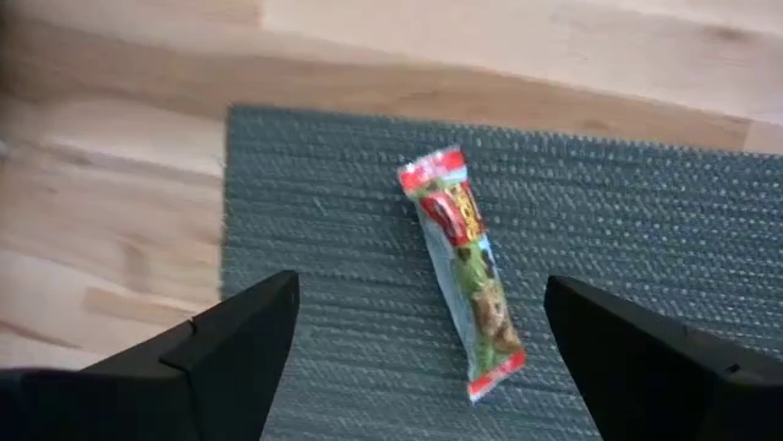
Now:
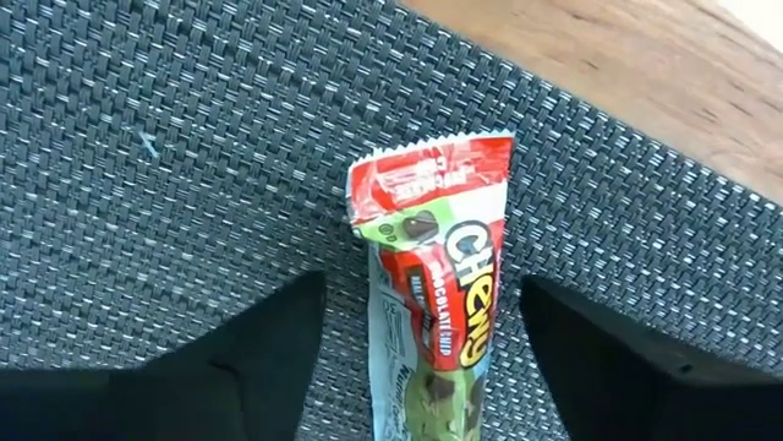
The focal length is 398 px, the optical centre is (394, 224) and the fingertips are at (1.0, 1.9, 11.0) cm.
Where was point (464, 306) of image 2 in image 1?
[461, 214]
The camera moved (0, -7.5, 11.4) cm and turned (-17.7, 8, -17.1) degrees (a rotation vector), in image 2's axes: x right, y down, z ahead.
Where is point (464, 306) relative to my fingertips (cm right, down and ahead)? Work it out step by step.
In image 1: (461, 214)
Lens distortion: small
Corrected for the turn = (461, 214) rotated by (17.7, -8, 17.1) degrees = (426, 102)
Shift in y = 102 - 306 = -204 px
Pixels from centre = 102 - 224 = -122 px
Depth = (focal length * move down - pixels from centre * move ahead) / shift = (398 * (-7.5) - (-122) * 11.4) / (-204) = (-2985 - (-1390.8)) / (-204) = -1594.2 / (-204) = 7.8 cm
Right of the camera = (x - centre x) * depth / focal length = (464 - 394) * 7.8 / 398 = 1.4 cm
Down from the camera = (y - centre y) * depth / focal length = (306 - 224) * 7.8 / 398 = 1.6 cm
Offset = (right, down, depth) - fingertips = (1.4, 1.6, 7.8) - (1.0, 1.9, 11.0) = (0.4, -0.3, -3.2) cm
Between the fingers? maybe
